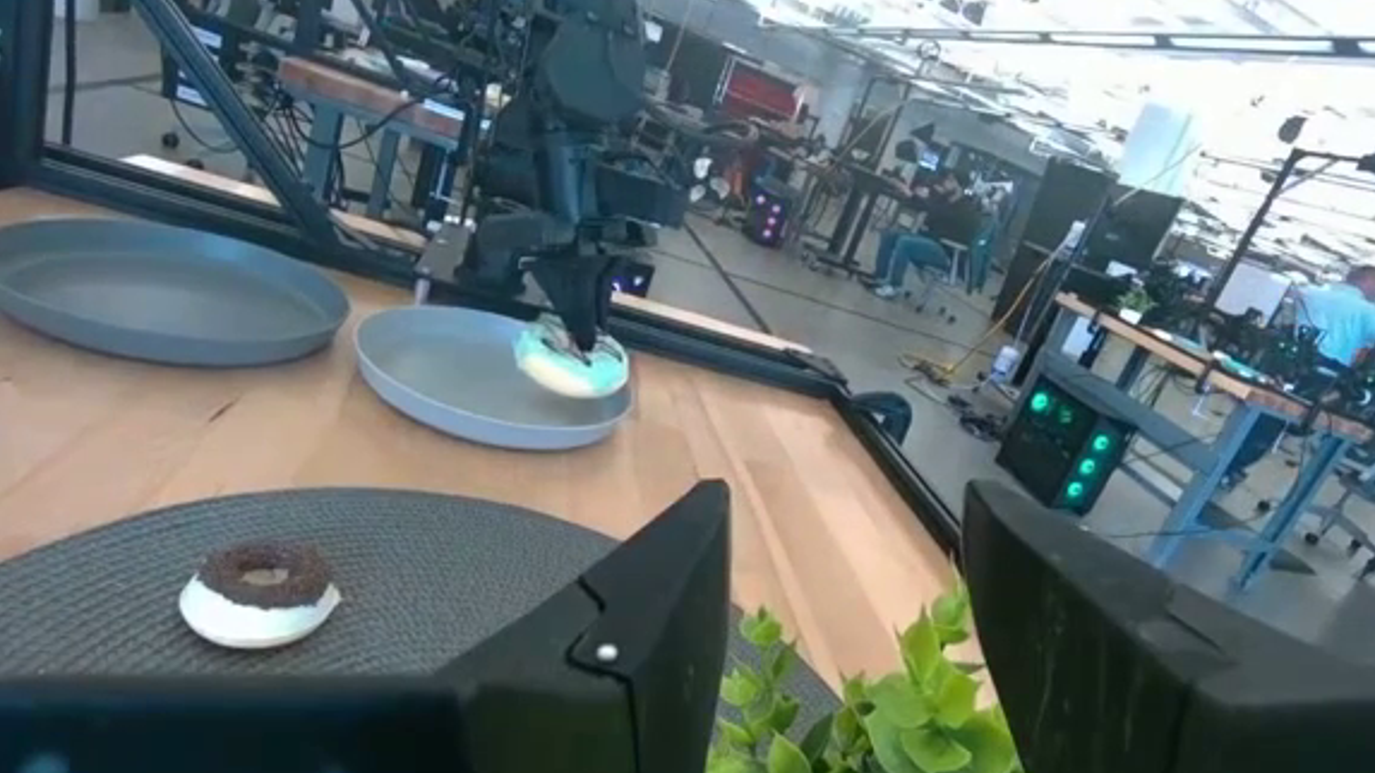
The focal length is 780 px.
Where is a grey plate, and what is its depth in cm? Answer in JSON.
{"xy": [433, 349], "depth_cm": 56.8}
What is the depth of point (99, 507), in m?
0.32
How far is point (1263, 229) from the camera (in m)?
3.89
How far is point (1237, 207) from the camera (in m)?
4.01
